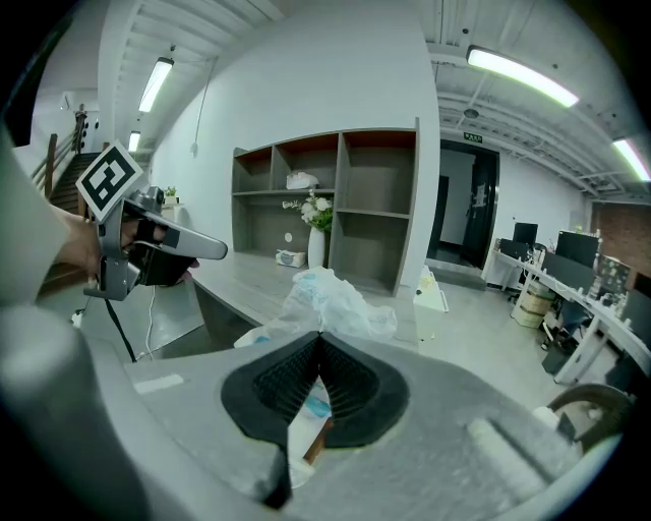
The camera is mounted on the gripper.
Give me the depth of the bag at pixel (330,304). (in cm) approximately 12.3 cm
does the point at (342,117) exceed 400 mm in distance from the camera yes
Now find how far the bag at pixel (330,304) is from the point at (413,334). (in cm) approximately 33.4 cm
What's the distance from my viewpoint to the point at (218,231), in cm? approximately 111.5 cm
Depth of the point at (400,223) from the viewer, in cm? approximately 54.3 cm
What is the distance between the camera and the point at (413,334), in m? approximately 0.328 m
